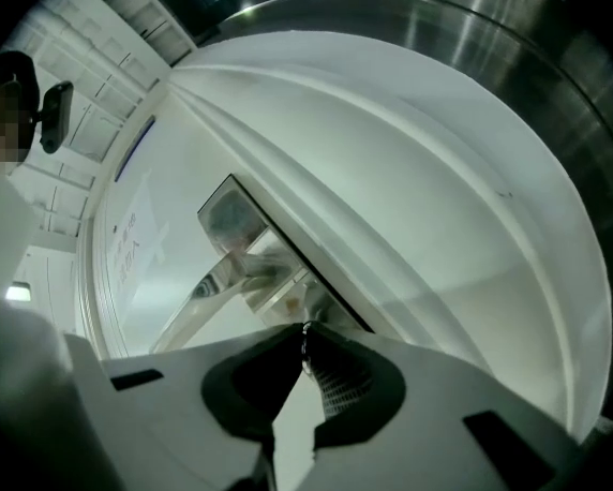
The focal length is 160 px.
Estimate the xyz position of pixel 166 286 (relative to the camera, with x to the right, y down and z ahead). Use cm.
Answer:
(-21.0, 6.1, 19.4)

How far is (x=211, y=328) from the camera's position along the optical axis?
16.1 centimetres

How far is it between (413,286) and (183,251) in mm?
256

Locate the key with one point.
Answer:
(305, 331)

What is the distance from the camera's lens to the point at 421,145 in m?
0.080

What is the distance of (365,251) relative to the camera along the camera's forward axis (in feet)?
0.324

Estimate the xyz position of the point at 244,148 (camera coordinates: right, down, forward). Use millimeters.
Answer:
(-62, -98, 143)

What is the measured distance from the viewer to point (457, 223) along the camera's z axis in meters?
0.073

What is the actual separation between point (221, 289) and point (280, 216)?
0.275 ft

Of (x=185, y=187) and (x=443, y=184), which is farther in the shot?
(x=185, y=187)

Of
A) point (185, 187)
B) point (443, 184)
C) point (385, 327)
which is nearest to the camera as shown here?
point (443, 184)

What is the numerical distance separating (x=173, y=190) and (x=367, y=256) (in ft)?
1.020

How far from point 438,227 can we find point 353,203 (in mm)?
55

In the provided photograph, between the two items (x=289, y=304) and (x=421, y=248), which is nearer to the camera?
(x=421, y=248)

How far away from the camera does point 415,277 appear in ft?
0.282

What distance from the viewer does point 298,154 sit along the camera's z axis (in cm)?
11.7

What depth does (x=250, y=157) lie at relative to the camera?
13.9 centimetres

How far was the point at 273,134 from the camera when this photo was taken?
5.01 inches
